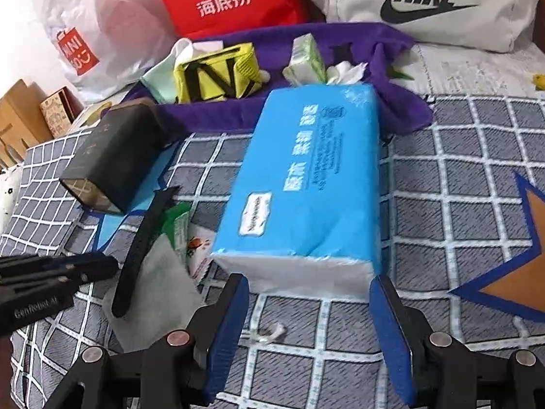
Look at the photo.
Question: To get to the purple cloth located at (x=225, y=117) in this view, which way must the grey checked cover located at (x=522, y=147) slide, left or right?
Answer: left

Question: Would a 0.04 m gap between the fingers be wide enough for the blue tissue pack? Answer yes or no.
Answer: no

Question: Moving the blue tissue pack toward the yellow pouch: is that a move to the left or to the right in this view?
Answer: left

